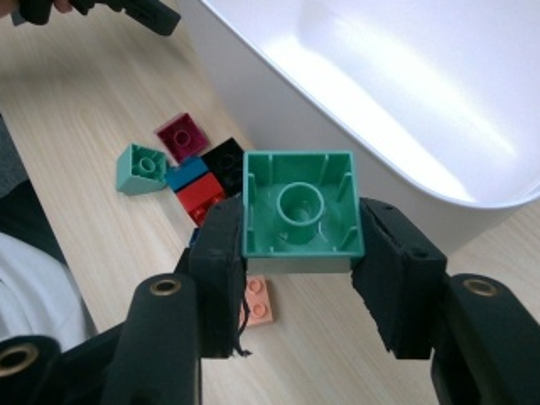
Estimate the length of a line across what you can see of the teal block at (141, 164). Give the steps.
Physical span ≈ 3.8 cm
Edge pixels: (141, 147), (141, 193)
Apparent span = 193 − 147 = 46 px
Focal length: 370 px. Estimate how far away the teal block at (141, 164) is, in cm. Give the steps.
Distance from the camera = focal length × physical span ÷ apparent span = 370 × 3.8 ÷ 46 = 30.6 cm
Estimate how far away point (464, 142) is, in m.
0.299
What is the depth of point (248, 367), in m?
0.249
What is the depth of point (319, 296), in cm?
26.4
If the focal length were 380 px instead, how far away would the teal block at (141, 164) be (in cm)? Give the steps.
Distance from the camera = focal length × physical span ÷ apparent span = 380 × 3.8 ÷ 46 = 31.4 cm
